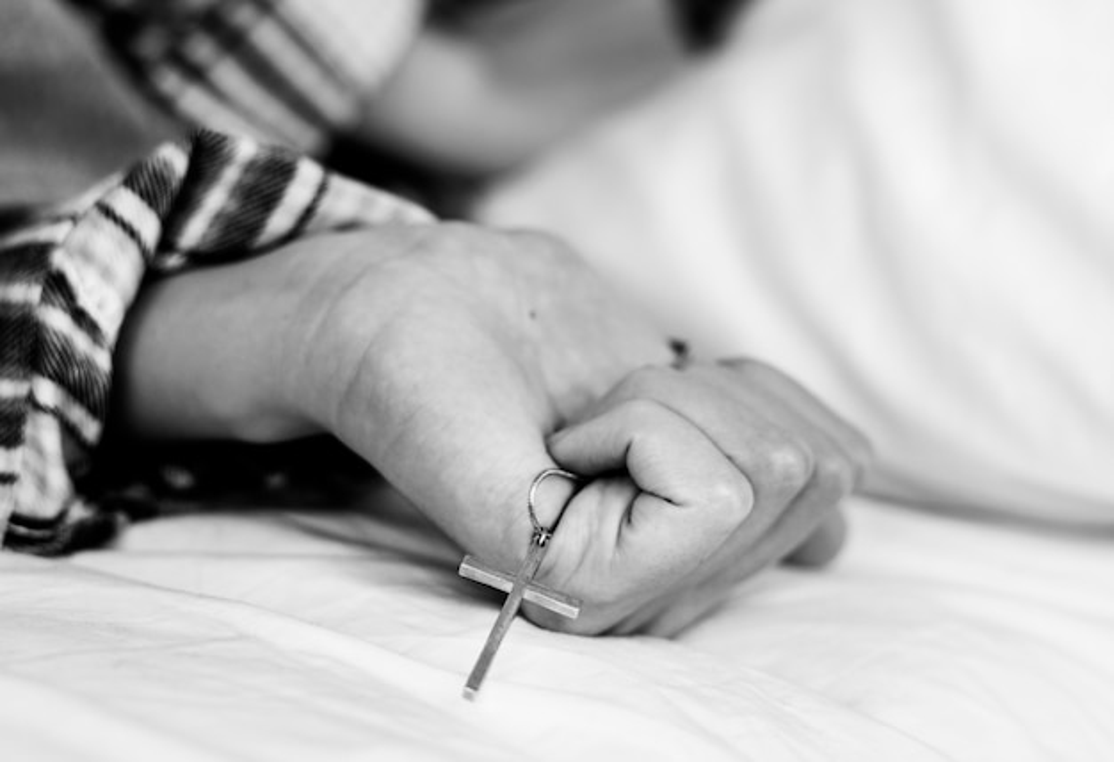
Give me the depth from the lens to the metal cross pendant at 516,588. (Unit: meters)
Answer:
0.354 m
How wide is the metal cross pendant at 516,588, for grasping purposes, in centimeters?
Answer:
2.4 cm
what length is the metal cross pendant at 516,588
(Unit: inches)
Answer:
1.8 in
